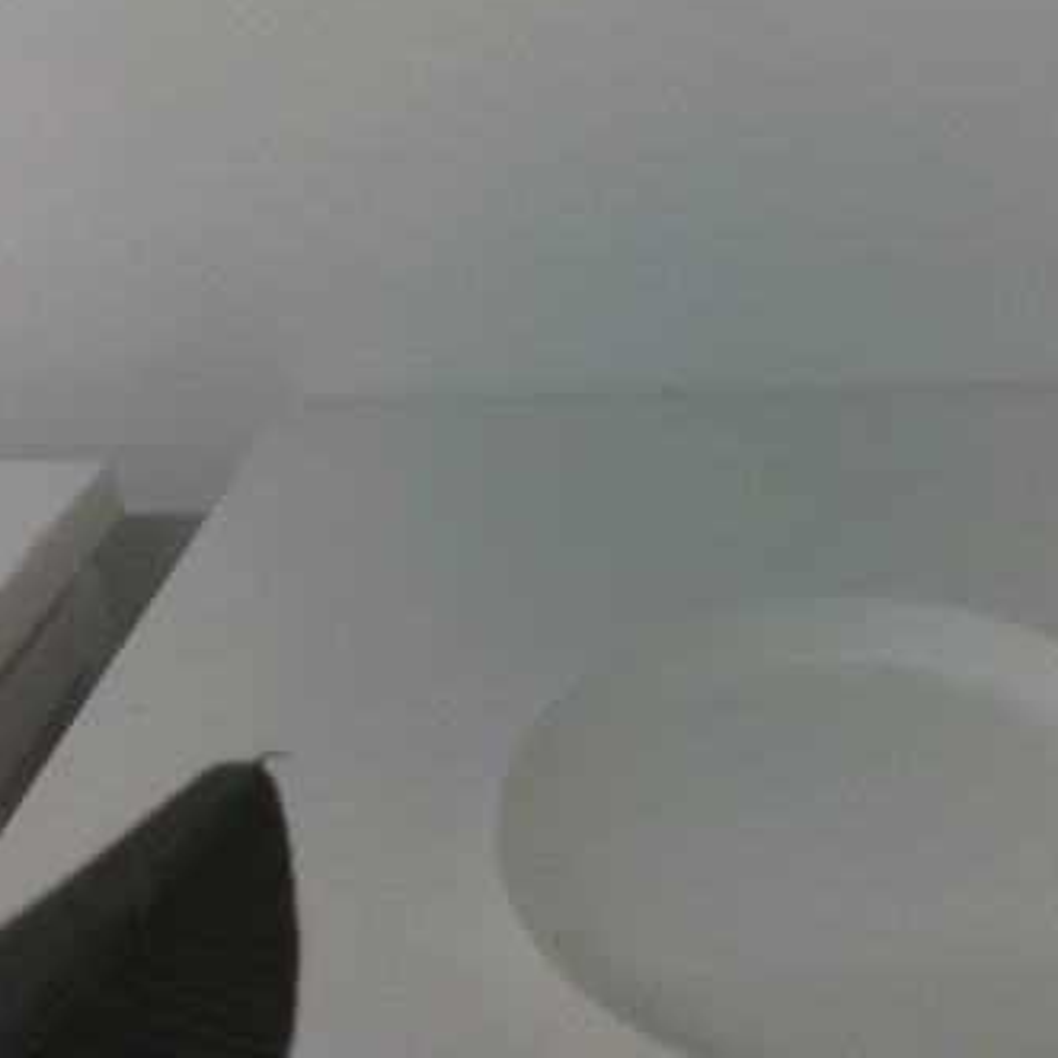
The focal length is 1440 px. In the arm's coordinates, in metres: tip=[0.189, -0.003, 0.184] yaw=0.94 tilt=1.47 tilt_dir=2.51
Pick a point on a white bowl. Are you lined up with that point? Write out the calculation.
White bowl: at (848, 810)
Where the gripper would land if lowered vertically: below the picture
Offset right in the picture ≈ 0.037 m
Offset up in the picture ≈ 0.205 m
Picture right, in the arm's axes = (cos(yaw), sin(yaw)) = (cos(0.94), sin(0.94)) = (0.590, 0.808)
Picture up, in the arm's axes = (-sin(yaw), cos(yaw)) = (-0.808, 0.590)
Move = offset right × picture right + offset up × picture up = 0.037 × (0.590, 0.808) + 0.205 × (-0.808, 0.590) = (-0.144, 0.151) m
New position = tip + move = (0.189, -0.003) + (-0.144, 0.151) = (0.045, 0.148) m
Length of the move = √((-0.144)² + 0.151²) = 0.209 m
Lined up (within 0.02 m)? 0.209 ≥ 0.02, so no
